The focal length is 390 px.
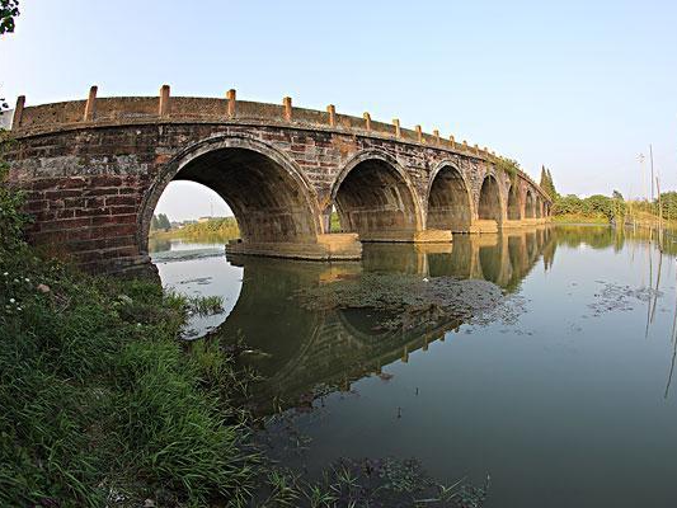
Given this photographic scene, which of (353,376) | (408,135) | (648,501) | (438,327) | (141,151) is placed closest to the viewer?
(648,501)

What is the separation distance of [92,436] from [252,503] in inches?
47.0

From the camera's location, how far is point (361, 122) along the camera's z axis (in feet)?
57.7

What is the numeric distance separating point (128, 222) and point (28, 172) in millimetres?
2628

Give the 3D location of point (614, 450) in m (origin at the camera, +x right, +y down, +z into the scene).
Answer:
(2.15, 1.53, 2.94)

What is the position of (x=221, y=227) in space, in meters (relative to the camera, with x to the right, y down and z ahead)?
(-14.99, -3.38, 50.98)

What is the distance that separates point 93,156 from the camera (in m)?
10.7

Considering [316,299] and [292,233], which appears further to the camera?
[292,233]

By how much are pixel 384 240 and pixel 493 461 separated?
20.1 metres

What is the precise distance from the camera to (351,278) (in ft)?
37.0

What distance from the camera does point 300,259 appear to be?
16.0 metres

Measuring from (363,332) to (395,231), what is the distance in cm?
1639

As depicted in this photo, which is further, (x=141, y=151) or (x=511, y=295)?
(x=141, y=151)

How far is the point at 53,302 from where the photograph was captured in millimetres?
5103

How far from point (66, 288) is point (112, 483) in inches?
186

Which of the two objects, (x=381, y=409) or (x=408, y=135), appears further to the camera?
(x=408, y=135)

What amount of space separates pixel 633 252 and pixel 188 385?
18.5m

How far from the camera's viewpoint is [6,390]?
2.72 meters

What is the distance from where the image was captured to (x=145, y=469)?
2.54 m

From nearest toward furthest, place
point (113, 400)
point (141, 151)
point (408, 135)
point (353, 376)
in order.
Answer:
point (113, 400), point (353, 376), point (141, 151), point (408, 135)

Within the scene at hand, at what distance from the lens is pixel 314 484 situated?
2718 millimetres

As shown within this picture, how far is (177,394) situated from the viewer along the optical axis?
11.3ft

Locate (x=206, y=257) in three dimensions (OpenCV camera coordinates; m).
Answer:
(-6.69, 0.16, 20.15)
